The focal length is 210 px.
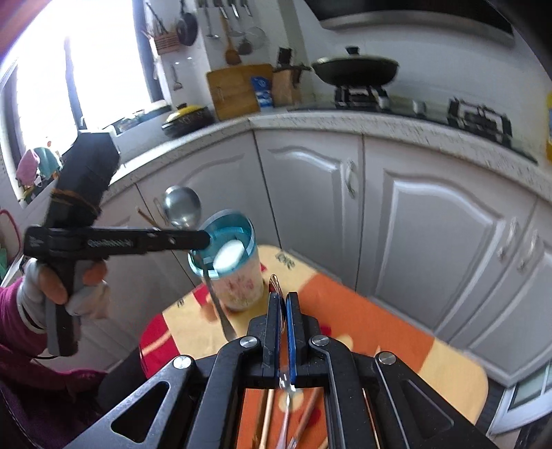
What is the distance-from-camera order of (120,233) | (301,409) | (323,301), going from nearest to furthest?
(120,233) < (301,409) < (323,301)

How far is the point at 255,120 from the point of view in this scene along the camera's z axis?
0.65 metres

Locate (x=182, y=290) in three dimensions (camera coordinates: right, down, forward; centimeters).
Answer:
(-39.2, 18.8, 80.6)

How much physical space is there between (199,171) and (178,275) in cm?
40.3

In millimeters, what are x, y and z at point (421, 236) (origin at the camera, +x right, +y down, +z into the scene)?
(369, -22, 455)

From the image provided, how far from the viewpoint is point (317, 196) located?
2.249ft

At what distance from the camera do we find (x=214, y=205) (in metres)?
0.76

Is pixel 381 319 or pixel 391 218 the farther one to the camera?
pixel 391 218

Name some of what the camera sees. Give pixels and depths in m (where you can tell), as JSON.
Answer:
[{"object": "orange-clothed desk", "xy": [380, 332], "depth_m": 0.292}, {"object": "spoon", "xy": [182, 206]}, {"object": "blue-rimmed cup", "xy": [228, 263], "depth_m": 0.302}, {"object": "fork", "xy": [289, 389], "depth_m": 0.254}]

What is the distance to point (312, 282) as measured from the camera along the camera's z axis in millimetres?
401

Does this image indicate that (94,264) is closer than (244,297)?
Yes

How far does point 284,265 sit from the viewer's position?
448 millimetres

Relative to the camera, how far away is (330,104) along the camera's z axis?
0.62 meters

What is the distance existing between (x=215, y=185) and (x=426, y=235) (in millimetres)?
692

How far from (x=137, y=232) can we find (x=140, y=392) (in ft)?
0.36

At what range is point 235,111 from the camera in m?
0.88

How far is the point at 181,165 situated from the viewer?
608mm

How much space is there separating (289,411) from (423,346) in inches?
8.86
